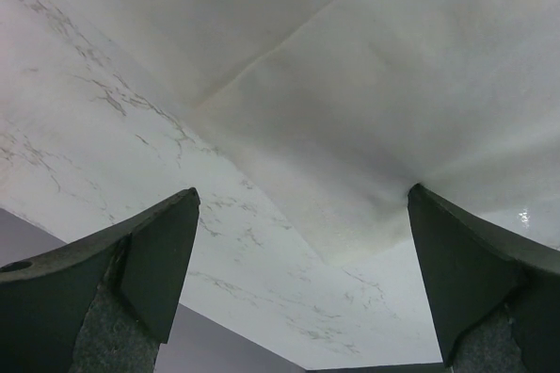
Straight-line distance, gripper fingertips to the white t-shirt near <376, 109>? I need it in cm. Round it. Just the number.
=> 5
